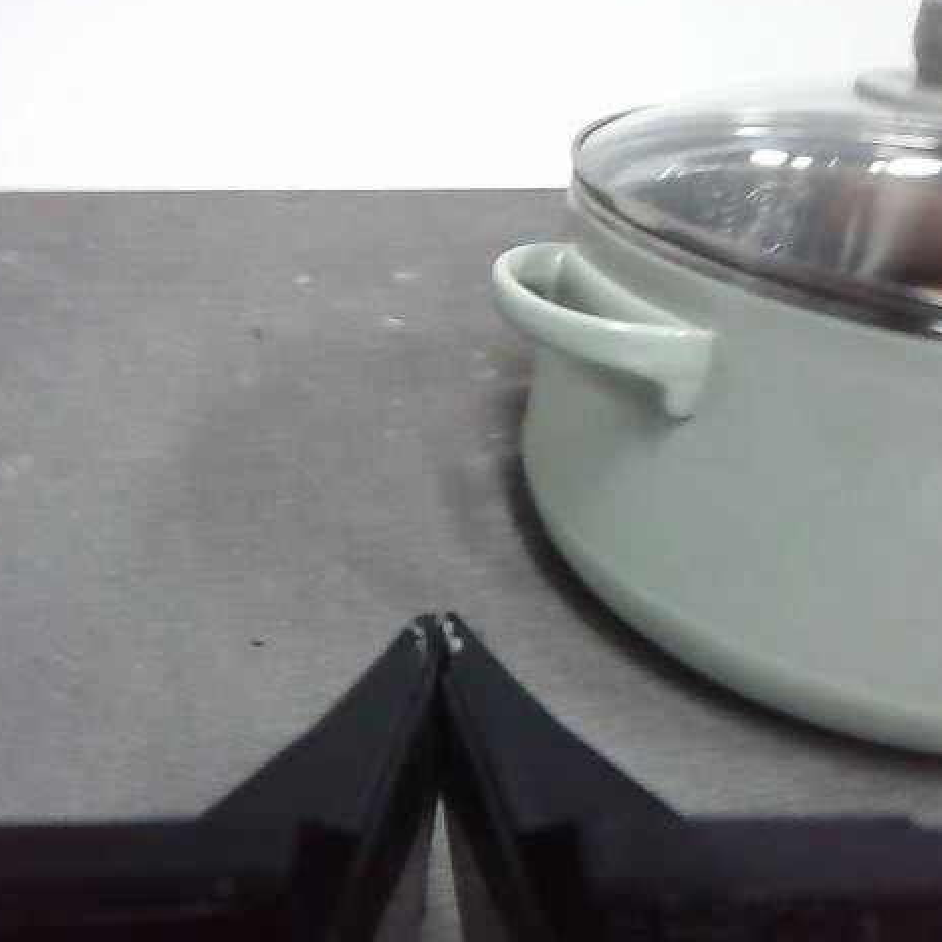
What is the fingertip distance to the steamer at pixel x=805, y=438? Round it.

13 cm

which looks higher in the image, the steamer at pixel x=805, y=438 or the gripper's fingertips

the steamer at pixel x=805, y=438

